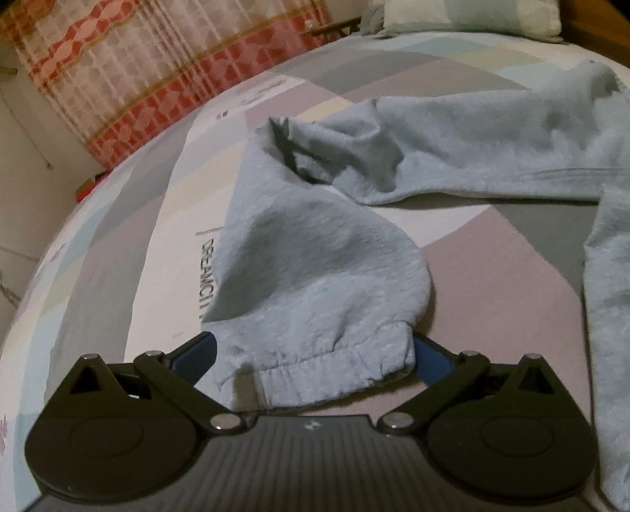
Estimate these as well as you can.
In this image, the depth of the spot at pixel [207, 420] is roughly 6.0 centimeters.
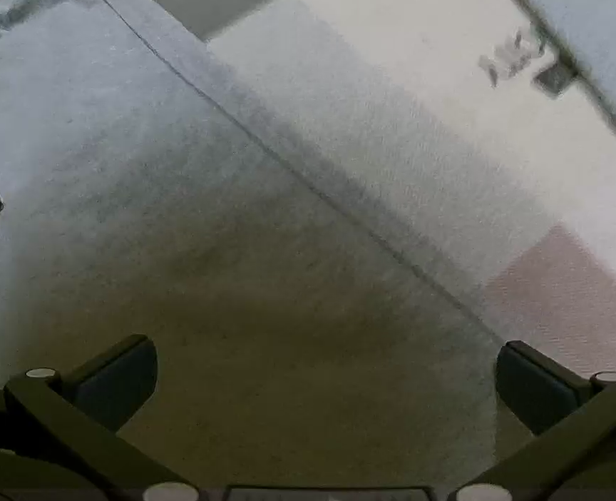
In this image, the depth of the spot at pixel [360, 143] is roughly 20.4 centimeters.
